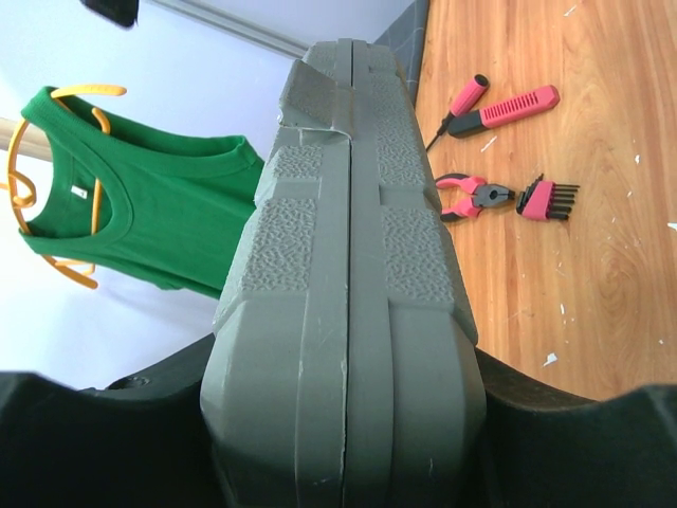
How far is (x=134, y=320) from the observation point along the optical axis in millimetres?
663

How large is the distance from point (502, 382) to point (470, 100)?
493 millimetres

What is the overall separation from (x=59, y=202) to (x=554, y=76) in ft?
1.867

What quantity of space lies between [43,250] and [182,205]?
0.751 ft

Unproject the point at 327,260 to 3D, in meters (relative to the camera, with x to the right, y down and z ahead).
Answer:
(-0.003, 0.001, 0.073)

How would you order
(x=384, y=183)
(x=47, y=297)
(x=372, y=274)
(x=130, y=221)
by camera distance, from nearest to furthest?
(x=372, y=274), (x=384, y=183), (x=130, y=221), (x=47, y=297)

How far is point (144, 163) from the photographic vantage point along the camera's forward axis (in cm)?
42.7

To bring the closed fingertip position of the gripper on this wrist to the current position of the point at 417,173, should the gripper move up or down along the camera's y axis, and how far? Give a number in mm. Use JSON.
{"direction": "up", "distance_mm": 38}

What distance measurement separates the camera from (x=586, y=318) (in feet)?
1.024

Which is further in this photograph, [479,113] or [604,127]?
[479,113]

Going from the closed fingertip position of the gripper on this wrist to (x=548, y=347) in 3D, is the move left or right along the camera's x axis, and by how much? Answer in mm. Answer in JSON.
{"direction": "right", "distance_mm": 168}

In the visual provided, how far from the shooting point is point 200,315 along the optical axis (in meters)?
0.704

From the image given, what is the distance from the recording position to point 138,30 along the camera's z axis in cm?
79.2

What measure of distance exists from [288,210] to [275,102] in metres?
0.871

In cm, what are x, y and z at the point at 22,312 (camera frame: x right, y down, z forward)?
(-48.0, 8.2, 60.7)

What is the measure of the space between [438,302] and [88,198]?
538mm

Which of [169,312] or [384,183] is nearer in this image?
[384,183]

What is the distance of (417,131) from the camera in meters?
0.116

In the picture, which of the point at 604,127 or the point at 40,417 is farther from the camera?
the point at 604,127

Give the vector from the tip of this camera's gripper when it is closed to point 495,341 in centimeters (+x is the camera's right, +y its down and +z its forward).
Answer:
(14.5, 6.1, 24.5)

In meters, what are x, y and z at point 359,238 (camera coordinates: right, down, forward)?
(0.003, -0.004, 0.078)

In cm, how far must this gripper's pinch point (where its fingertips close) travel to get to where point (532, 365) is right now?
26.6

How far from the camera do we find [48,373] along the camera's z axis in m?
0.599

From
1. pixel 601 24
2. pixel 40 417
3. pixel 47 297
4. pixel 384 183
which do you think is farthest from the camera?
pixel 47 297

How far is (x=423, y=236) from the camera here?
8.0 cm

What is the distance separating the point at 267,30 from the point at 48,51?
0.411 metres

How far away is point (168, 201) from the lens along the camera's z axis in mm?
474
